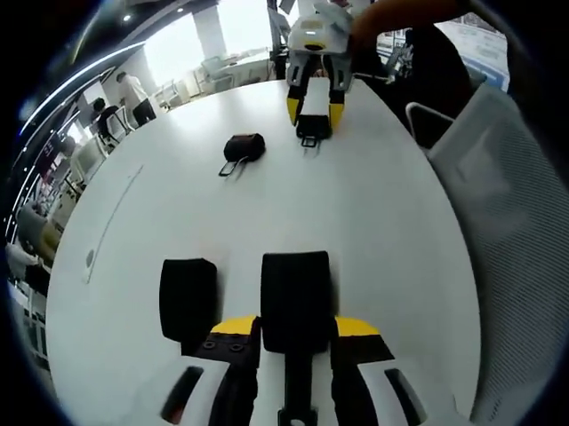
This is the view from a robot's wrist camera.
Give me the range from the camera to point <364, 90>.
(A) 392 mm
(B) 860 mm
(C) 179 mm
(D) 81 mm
A
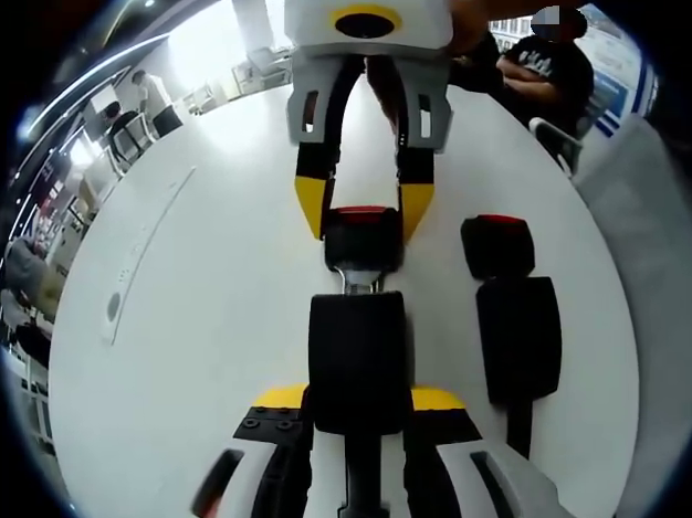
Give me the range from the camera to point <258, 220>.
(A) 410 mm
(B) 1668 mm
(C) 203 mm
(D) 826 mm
C
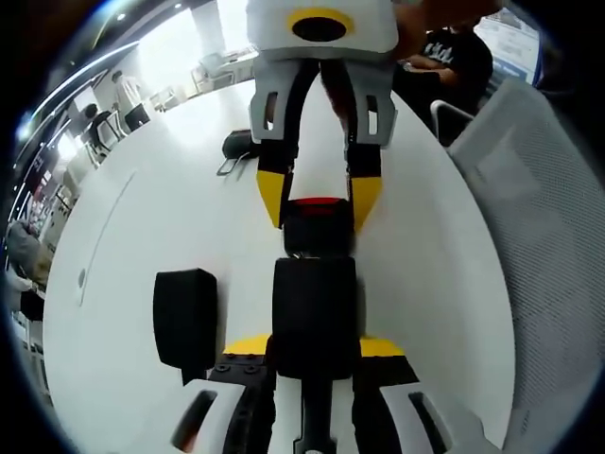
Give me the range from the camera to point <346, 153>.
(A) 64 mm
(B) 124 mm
B
